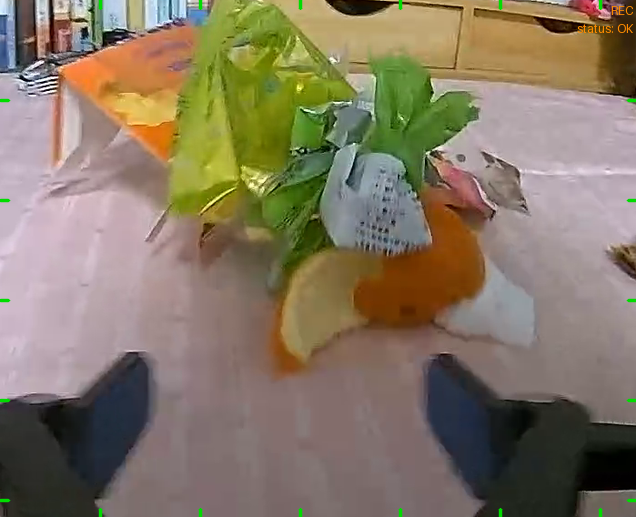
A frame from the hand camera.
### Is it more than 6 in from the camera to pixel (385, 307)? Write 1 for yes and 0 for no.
1

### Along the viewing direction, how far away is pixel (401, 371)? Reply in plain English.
About 10.3 in from the camera.

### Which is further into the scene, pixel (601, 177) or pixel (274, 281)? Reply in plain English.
Farther: pixel (601, 177)

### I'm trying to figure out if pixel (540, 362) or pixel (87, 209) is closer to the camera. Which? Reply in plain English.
Pixel (540, 362), by the look of it.

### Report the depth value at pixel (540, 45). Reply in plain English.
Somewhere near 28.3 in.

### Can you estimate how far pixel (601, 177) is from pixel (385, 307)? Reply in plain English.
About 10.7 in apart.

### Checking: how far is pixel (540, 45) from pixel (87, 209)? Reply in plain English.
It's about 22.3 in.

